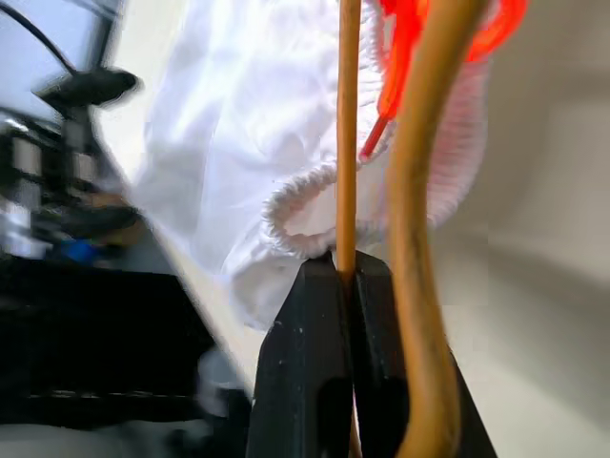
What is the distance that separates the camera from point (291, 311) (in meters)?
0.069

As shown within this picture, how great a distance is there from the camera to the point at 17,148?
0.244 meters

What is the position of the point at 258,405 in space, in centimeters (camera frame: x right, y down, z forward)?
(-0.7, 2.9, 6.1)

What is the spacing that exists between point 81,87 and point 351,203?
25.6 centimetres

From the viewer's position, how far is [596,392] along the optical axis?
11.2cm

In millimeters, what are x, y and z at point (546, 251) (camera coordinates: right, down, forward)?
(81, 8, 124)

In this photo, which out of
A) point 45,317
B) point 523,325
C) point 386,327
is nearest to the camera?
point 386,327

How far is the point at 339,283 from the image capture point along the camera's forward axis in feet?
0.237

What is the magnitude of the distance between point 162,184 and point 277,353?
0.205 metres

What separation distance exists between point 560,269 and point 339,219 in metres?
0.088

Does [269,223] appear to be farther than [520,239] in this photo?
No

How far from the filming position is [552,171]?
0.124 m

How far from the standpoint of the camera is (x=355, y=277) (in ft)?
0.241

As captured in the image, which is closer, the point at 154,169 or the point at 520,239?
the point at 520,239

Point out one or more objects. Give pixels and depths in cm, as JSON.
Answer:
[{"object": "waistband", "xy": [294, 215], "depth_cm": 8.8}]

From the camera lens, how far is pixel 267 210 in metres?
0.085

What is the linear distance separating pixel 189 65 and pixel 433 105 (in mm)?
247

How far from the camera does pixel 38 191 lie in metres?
0.250
